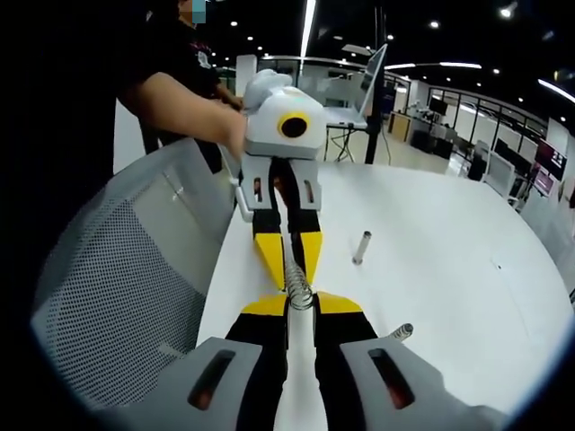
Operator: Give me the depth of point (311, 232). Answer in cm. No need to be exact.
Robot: Along the camera's viewing axis, point (311, 232) is 17 centimeters out.
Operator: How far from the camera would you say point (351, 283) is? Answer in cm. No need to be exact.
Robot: Point (351, 283) appears at a camera distance of 24 centimeters.
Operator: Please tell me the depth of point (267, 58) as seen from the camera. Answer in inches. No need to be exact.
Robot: Relative to the camera, point (267, 58) sits at a depth of 175 inches.
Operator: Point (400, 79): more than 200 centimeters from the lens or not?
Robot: yes
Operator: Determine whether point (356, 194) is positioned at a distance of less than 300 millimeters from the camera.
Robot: no
